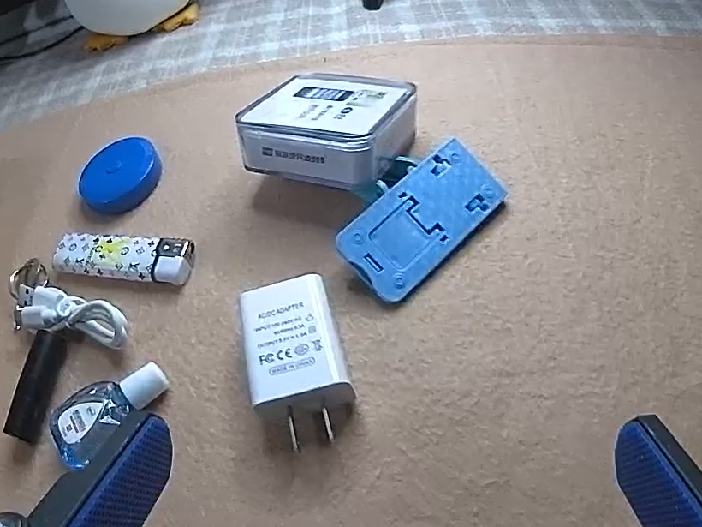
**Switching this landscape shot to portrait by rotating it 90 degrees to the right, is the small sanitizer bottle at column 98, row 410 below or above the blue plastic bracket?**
above

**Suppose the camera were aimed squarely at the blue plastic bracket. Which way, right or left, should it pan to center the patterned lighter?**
left

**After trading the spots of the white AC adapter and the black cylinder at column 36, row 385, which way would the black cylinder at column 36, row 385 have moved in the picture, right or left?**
right

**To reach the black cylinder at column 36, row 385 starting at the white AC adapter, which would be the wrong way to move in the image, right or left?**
right

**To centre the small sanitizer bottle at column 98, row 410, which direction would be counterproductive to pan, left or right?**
right

